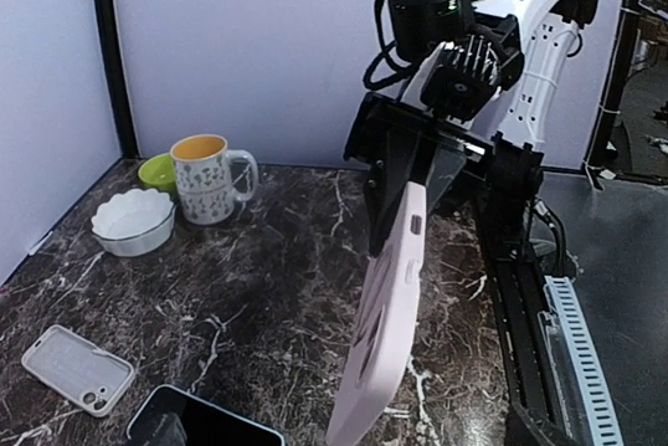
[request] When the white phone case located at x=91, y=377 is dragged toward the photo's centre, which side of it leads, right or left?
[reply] right
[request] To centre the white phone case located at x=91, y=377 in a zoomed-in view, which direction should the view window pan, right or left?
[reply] left
